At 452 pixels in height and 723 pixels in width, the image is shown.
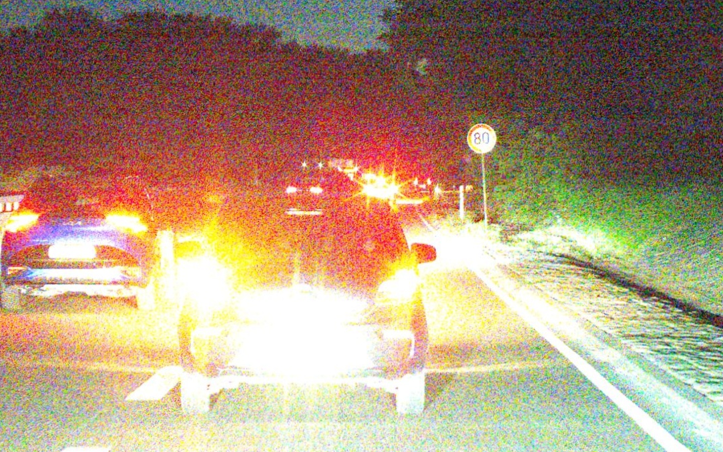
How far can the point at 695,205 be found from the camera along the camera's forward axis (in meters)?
51.6

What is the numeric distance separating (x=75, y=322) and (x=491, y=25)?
4656cm

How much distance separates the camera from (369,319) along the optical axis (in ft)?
45.1

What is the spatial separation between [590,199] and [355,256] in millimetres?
46447

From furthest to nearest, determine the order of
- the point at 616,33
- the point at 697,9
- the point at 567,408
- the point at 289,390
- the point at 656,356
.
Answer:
the point at 616,33 → the point at 697,9 → the point at 656,356 → the point at 567,408 → the point at 289,390

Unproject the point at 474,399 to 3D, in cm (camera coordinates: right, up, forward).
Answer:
(84, -127, 1683)

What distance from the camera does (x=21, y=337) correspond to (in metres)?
23.2

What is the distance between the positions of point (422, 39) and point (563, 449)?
6523cm

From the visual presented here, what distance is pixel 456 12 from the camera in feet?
235

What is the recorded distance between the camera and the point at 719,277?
128 feet

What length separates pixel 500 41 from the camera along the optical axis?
244 ft

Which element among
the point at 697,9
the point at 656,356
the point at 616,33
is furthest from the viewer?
the point at 616,33

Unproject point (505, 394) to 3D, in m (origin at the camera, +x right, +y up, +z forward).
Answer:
(1.07, -1.25, 17.04)

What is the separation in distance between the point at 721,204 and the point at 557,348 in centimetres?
2983

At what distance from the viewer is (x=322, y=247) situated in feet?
46.1

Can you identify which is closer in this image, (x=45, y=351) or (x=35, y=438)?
(x=35, y=438)

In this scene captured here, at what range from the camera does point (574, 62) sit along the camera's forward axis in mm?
71580

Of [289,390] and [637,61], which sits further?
[637,61]

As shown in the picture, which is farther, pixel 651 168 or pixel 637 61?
pixel 637 61

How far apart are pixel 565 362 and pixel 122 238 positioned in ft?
24.4

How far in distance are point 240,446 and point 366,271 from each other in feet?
4.21

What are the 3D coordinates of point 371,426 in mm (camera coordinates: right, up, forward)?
(63, -1248, 14351)

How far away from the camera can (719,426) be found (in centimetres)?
1459
